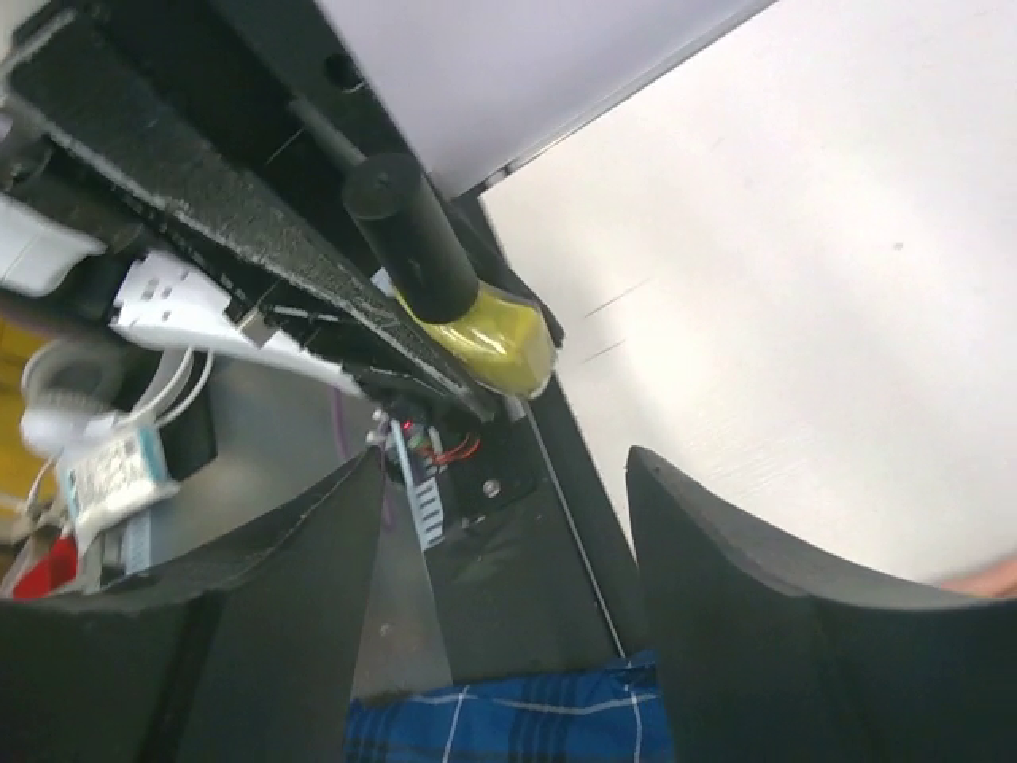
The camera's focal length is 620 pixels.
Let's figure out how wide the black cap is. (Unit: centimeters) Tell me briefly.
About 1.4 cm, judging by the image.

How distant is the blue plaid sleeve at x=598, y=716 from the black cap at x=390, y=199 (centimeters)? Answer in a sentence.
My estimate is 37.6 cm.

Which is nearer to the camera, would you say: the blue plaid sleeve or the black cap? Answer in a sentence.
It's the black cap.

